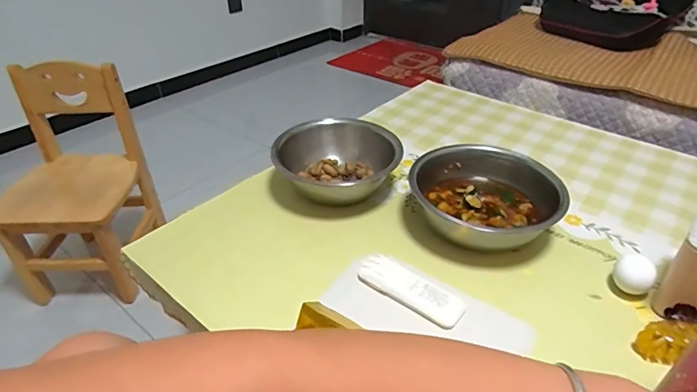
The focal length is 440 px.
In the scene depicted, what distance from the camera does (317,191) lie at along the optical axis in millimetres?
604

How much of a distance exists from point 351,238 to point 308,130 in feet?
0.650

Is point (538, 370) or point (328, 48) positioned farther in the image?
point (328, 48)

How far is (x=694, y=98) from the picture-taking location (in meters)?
1.096

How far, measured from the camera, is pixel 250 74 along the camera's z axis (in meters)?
2.421

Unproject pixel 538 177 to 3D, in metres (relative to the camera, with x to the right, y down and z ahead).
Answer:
(0.255, -0.025, 0.589)

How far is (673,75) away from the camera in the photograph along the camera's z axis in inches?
47.93

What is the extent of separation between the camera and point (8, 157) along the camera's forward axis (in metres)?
1.605

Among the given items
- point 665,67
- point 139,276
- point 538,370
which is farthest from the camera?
point 665,67

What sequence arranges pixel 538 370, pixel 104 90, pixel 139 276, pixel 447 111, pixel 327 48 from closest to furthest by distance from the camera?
pixel 538 370 < pixel 139 276 < pixel 447 111 < pixel 104 90 < pixel 327 48

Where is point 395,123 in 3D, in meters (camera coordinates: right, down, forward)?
(0.093, -0.141, 0.851)

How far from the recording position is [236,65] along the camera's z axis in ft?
7.735

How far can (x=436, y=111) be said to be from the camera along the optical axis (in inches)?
36.63

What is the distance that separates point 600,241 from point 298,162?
448 mm

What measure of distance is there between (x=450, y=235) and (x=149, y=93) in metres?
1.852

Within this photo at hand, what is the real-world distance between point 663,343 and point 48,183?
1208 mm

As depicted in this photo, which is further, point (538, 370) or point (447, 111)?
point (447, 111)

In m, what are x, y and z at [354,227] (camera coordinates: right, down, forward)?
(0.009, 0.045, 0.623)

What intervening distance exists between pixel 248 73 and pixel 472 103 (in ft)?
5.717

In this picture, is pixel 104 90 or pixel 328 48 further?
pixel 328 48

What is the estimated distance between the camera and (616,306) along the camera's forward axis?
0.505 m

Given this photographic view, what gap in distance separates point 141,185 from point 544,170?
3.369 ft

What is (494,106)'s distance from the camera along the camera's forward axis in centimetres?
95.1
